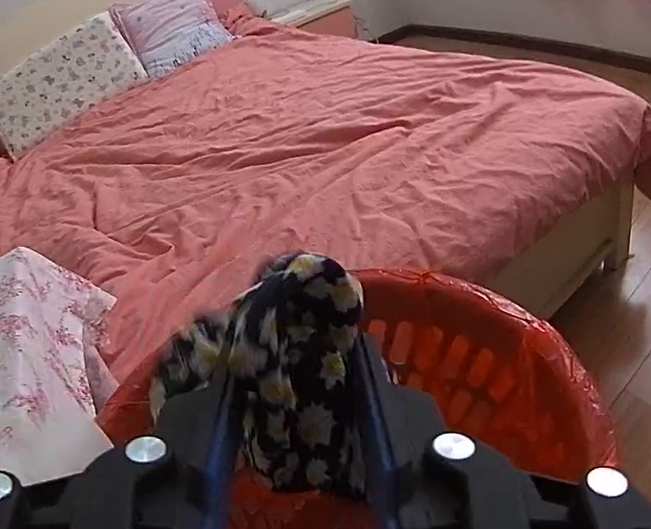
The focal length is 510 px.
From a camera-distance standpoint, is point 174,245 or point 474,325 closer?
point 474,325

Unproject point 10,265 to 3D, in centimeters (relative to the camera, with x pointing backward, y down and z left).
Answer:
(-46.8, 0.7, 32.9)

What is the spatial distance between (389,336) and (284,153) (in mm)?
830

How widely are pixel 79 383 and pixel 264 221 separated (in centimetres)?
52.9

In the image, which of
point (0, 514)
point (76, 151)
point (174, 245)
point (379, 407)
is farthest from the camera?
point (76, 151)

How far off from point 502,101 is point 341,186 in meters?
0.396

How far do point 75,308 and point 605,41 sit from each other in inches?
96.46

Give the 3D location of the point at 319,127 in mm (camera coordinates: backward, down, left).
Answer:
(-1130, -308, 12)

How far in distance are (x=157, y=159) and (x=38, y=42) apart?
3.909 ft

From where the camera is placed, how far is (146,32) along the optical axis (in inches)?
78.60

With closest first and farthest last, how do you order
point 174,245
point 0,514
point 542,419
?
1. point 0,514
2. point 542,419
3. point 174,245

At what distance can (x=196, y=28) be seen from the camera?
2066mm

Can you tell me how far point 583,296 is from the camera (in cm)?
113.5

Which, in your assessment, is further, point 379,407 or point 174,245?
point 174,245

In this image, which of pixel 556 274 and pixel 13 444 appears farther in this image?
pixel 556 274

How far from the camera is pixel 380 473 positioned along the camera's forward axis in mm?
84

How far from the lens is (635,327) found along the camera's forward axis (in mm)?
1013

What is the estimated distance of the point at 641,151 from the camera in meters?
0.930

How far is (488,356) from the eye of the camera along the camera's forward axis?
0.296 m

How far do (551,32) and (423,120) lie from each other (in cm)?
172.7

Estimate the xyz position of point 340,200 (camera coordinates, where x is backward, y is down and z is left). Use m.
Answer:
(-0.856, -0.107, -0.025)

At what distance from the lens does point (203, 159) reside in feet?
3.983

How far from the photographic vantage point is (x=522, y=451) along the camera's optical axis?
11.16 inches
